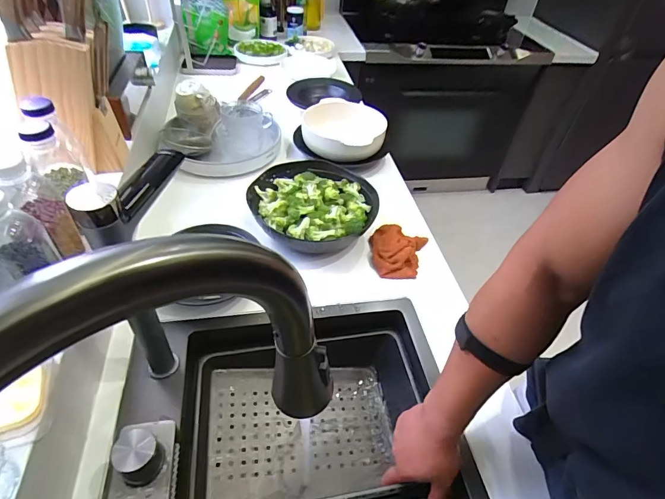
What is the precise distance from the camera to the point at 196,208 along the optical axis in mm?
1024

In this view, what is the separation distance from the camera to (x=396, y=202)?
1.05 m

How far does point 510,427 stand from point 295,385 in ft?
1.27

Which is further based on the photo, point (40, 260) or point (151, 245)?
point (40, 260)

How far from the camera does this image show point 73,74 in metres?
0.60

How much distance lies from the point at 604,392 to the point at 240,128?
0.92 metres

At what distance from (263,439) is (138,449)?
0.21 meters

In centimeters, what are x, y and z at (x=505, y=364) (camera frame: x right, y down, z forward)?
(18.4, 12.2, 42.2)

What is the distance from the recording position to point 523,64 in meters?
1.82

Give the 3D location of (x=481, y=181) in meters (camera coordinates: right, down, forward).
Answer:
(0.895, -0.409, 2.386)

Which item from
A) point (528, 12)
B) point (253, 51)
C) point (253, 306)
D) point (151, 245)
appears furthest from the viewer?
point (528, 12)

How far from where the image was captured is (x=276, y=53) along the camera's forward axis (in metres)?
1.49

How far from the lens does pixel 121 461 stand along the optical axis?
428 mm

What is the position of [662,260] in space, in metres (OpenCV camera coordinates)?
(0.196, 0.007, 0.235)

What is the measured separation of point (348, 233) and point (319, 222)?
61 mm

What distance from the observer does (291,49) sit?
148.0 cm

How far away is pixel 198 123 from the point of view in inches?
41.04

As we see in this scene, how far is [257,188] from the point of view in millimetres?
816

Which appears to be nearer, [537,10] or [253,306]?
[253,306]

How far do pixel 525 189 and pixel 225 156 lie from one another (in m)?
2.08

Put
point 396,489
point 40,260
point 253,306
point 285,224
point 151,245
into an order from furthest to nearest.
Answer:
point 285,224 → point 253,306 → point 396,489 → point 40,260 → point 151,245

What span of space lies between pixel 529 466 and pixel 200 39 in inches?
60.13
